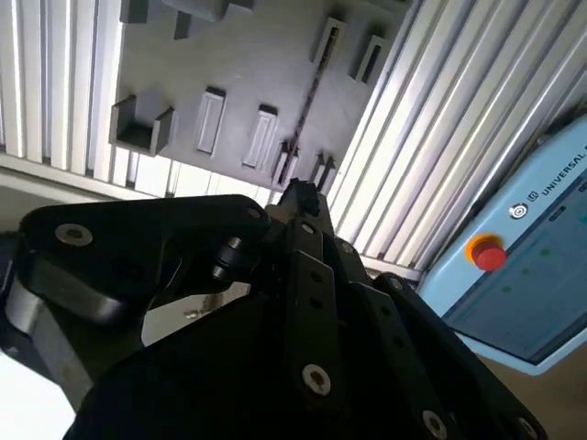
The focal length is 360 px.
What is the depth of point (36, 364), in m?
0.075
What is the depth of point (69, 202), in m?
0.371
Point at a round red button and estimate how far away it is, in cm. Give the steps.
Pixel: (488, 254)
Edge pixels: (488, 240), (488, 270)
Span in the image = 270 - 240 = 30 px
True span ≈ 3.0 cm
Depth = focal length × true span / span in the image = 360 × 3.0 / 30 = 36.0 cm
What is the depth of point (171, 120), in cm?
32.0
